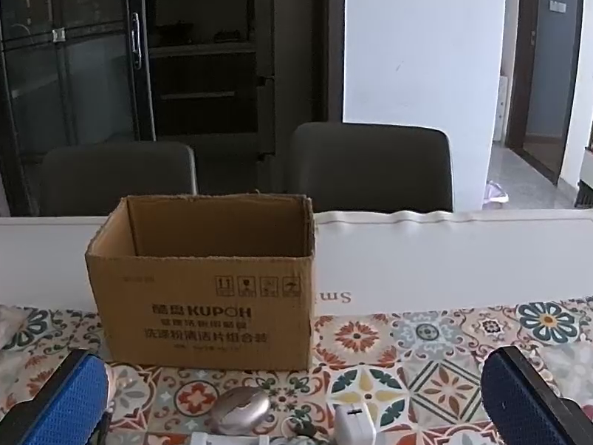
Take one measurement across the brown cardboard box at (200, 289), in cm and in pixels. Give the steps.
Actual span: about 20.5 cm
Opposite edges: (200, 196), (200, 367)
Span in the image = 367 - 196 = 171 px
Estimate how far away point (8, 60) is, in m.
1.553
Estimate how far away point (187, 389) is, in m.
0.466
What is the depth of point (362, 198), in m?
1.001
